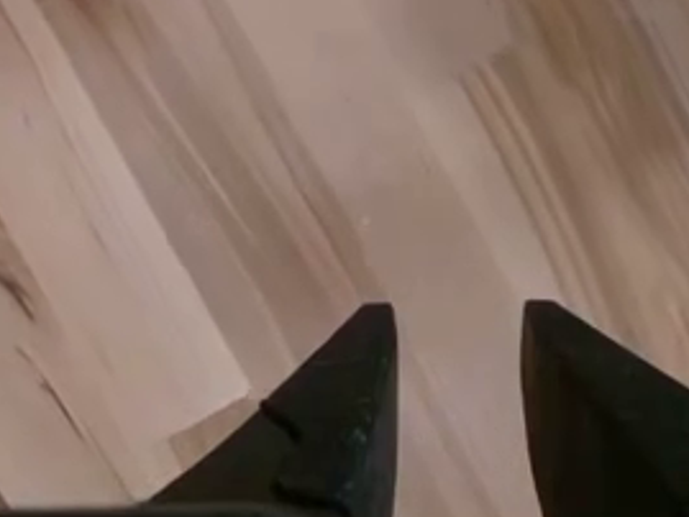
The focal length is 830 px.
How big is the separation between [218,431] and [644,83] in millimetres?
176

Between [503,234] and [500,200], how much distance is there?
0.035 feet

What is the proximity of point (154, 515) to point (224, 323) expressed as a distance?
235 millimetres

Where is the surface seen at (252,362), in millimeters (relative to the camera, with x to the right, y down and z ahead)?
(-29, 33, 270)

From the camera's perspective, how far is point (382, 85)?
0.856ft

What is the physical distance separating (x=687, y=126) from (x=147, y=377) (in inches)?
7.49

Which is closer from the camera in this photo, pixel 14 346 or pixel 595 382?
pixel 595 382

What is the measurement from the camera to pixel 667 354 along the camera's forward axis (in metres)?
0.263

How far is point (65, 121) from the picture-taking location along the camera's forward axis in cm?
26.7

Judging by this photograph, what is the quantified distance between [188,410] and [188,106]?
0.320 ft

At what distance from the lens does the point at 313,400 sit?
0.077 metres

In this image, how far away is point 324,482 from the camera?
6.2cm

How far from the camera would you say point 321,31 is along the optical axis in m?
0.260

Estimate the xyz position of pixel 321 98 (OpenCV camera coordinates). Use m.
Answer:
(-0.007, -0.051, 0.262)

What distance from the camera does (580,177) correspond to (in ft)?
0.853

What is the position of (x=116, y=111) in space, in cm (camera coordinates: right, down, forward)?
(-7.2, -4.7, 26.6)

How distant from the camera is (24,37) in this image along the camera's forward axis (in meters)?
0.265

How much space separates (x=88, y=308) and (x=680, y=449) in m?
0.232

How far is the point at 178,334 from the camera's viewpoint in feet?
0.889

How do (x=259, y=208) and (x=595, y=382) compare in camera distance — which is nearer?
(x=595, y=382)
